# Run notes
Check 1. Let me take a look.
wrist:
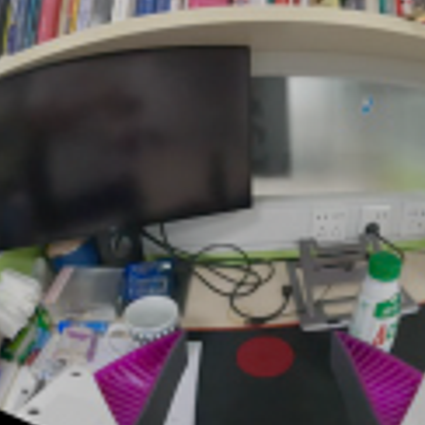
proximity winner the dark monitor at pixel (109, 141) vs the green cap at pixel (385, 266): The green cap
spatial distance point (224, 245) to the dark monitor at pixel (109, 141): 0.354 meters
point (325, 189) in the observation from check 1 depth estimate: 0.670 meters
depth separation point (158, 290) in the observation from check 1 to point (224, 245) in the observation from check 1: 0.131 meters
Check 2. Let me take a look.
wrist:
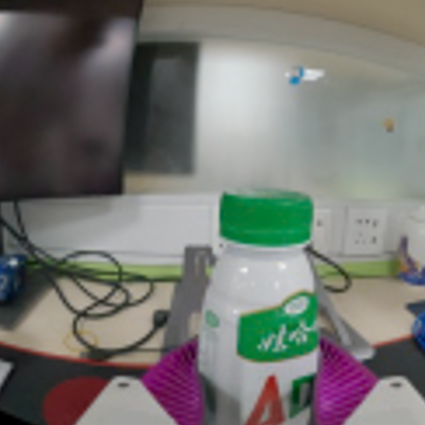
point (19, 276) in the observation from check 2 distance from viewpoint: 0.384 meters
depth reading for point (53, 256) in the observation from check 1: 0.615 meters
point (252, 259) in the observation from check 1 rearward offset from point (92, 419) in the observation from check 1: 0.632 meters
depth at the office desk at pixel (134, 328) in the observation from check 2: 0.360 meters
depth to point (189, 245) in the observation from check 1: 0.720 meters
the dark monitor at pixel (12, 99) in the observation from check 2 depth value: 0.337 meters
